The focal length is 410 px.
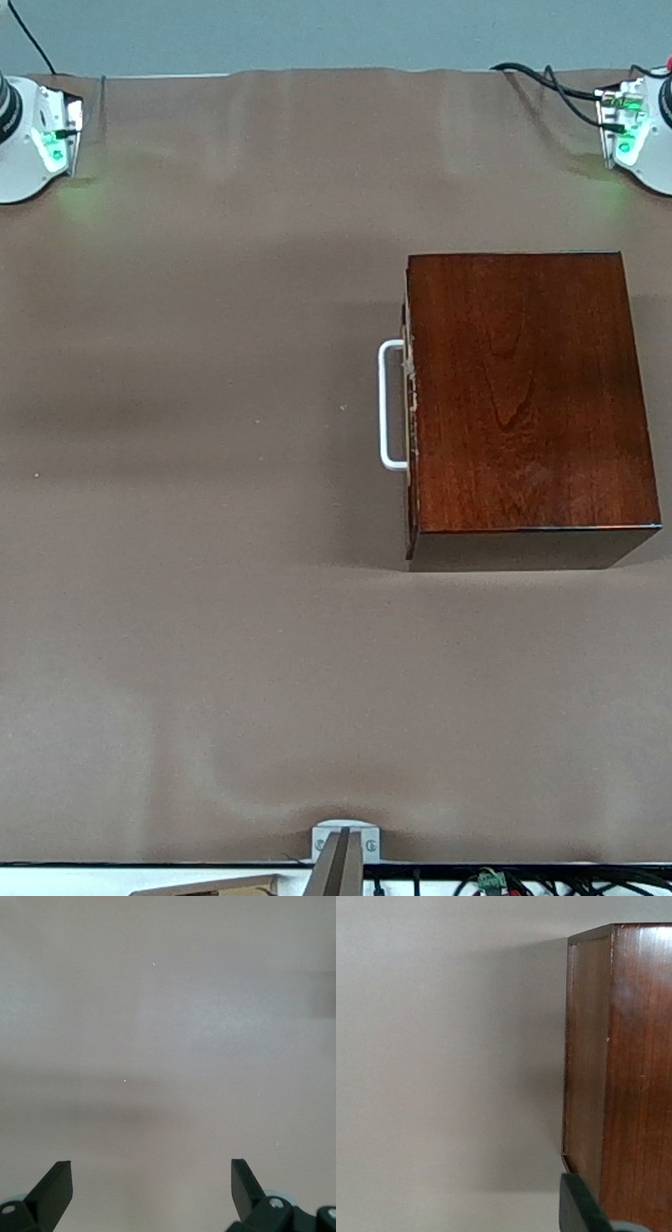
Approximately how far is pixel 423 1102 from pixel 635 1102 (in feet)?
1.103

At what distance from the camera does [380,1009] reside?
0.608 meters

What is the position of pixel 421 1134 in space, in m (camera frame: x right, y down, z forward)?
(-0.135, 0.113, 0.658)

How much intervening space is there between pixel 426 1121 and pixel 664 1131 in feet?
1.173

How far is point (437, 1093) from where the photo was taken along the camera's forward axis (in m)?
0.644

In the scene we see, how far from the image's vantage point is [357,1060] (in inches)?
24.59

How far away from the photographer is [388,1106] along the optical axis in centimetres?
64.4

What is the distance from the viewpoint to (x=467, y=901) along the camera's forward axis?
57.8 cm

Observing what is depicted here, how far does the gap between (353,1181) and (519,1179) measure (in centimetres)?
27.5

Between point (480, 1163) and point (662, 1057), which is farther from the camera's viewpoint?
point (480, 1163)

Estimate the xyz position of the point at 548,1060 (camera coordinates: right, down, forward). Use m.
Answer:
(0.066, -0.006, 0.640)

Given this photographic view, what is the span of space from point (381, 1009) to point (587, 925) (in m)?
0.330

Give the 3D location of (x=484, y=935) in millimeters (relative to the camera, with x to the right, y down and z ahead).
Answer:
(-29, -188, 591)

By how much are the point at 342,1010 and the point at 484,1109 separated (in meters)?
0.269

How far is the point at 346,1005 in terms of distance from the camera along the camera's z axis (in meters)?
0.604

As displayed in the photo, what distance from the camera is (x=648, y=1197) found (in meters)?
0.463

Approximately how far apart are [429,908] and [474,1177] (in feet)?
1.409

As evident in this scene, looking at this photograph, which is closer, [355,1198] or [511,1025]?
[511,1025]

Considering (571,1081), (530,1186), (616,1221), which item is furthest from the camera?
(530,1186)

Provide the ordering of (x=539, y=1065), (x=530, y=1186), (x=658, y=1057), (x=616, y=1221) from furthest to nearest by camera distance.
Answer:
(x=530, y=1186) → (x=539, y=1065) → (x=616, y=1221) → (x=658, y=1057)

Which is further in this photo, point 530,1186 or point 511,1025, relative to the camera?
point 530,1186

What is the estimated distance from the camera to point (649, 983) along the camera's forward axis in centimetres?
40.9

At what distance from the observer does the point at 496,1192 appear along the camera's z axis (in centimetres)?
68.8
